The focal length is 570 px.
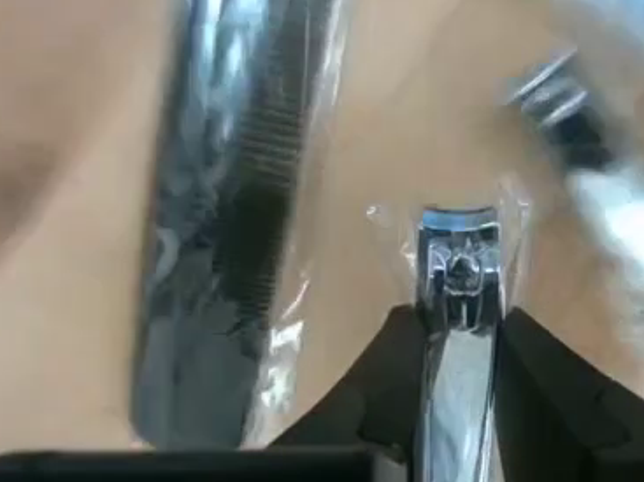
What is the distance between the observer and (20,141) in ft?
0.421

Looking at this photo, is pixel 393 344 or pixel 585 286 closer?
pixel 393 344

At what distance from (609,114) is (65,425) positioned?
142 mm

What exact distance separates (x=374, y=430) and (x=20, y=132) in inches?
4.11

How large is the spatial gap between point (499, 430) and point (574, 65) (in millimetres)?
76

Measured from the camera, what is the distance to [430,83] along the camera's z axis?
11.7 centimetres

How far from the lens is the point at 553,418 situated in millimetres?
65

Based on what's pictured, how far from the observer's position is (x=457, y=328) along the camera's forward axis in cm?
9.9

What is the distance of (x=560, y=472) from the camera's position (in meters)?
0.064

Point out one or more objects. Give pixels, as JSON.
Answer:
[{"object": "clear wrapper", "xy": [232, 172]}]

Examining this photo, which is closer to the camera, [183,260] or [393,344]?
[393,344]

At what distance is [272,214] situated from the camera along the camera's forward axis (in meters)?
0.126

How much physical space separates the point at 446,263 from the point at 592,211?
4.3 centimetres

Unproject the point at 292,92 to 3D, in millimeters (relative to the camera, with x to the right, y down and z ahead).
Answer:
(-6, -31, 120)

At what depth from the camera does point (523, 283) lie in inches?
4.92

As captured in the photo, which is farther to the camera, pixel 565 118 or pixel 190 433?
pixel 190 433

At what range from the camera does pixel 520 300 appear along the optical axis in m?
0.126

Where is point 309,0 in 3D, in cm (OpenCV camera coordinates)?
(-0.2, -4.9, 11.5)
